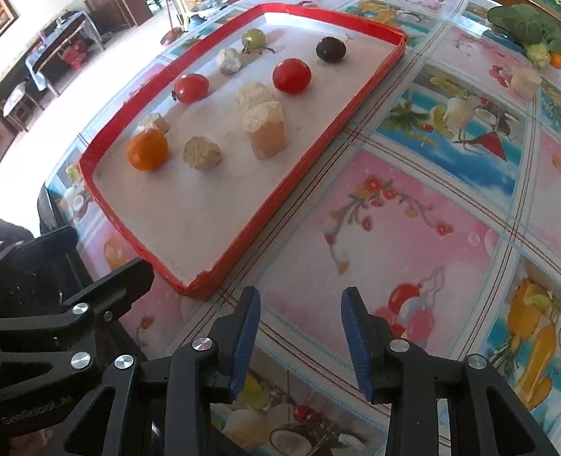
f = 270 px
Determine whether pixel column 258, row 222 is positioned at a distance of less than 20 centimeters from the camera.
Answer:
yes
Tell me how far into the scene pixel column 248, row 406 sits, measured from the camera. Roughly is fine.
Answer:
roughly 13 centimeters
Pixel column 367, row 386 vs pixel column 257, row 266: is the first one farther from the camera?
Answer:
no
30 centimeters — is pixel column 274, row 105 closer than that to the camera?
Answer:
yes
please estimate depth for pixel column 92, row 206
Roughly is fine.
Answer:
roughly 21 centimeters
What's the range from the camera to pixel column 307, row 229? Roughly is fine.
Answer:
roughly 17 centimeters
